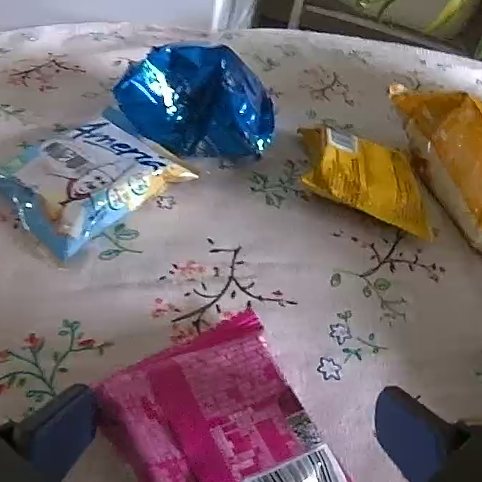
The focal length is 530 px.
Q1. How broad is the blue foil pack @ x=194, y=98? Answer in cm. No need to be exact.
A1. The blue foil pack @ x=194, y=98 is roughly 5 cm across.

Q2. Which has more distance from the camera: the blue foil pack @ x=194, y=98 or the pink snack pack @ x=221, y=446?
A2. Looking at the pink snack pack @ x=221, y=446 and the blue foil pack @ x=194, y=98, the one further back is the blue foil pack.

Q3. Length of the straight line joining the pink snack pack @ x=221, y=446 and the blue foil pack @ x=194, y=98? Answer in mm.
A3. The direct distance between the pink snack pack @ x=221, y=446 and the blue foil pack @ x=194, y=98 works out to 162 mm.

